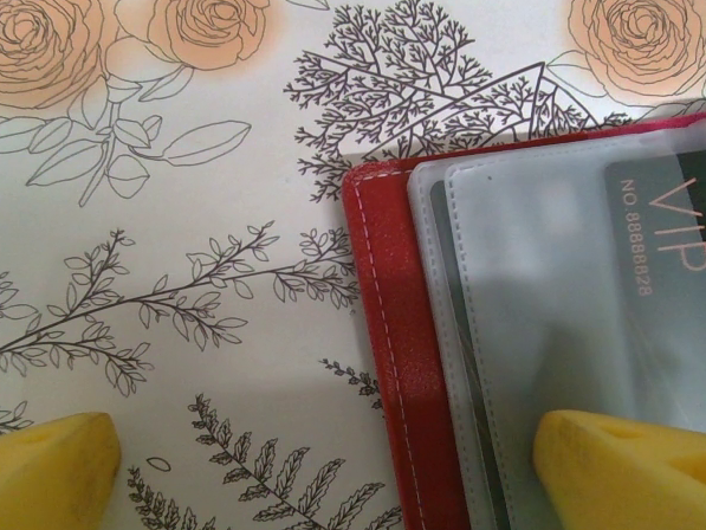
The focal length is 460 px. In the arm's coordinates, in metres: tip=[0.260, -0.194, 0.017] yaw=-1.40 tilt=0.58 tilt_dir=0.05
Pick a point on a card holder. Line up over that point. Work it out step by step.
Card holder: at (551, 314)
Where the gripper would land: (342, 424)
Offset right in the picture ≈ 0.043 m
Offset up in the picture ≈ 0.023 m
Picture right, in the arm's axes = (cos(yaw), sin(yaw)) = (cos(-1.40), sin(-1.40)) = (0.170, -0.985)
Picture up, in the arm's axes = (-sin(yaw), cos(yaw)) = (0.985, 0.170)
Move = offset right · picture right + offset up · picture up = 0.043 · (0.170, -0.985) + 0.023 · (0.985, 0.170) = (0.030, -0.038) m
New position = tip + move = (0.260, -0.194) + (0.030, -0.038) = (0.290, -0.232) m
Distance to move = √(0.030² + (-0.038)²) = 0.048 m
Already lined up (within 0.02 m)? 0.048 ≥ 0.02, so no
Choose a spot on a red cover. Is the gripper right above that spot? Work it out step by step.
Red cover: at (375, 199)
Where the gripper would land: (342, 424)
Offset right in the picture ≈ 0.007 m
Offset up in the picture ≈ 0.047 m
Picture right, in the arm's axes = (cos(yaw), sin(yaw)) = (cos(-1.40), sin(-1.40)) = (0.170, -0.985)
Picture up, in the arm's axes = (-sin(yaw), cos(yaw)) = (0.985, 0.170)
Move = offset right · picture right + offset up · picture up = 0.007 · (0.170, -0.985) + 0.047 · (0.985, 0.170) = (0.047, 0.001) m
New position = tip + move = (0.260, -0.194) + (0.047, 0.001) = (0.307, -0.193) m
Distance to move = √(0.047² + 0.001²) = 0.047 m
Lined up (within 0.02 m)? 0.047 ≥ 0.02, so no
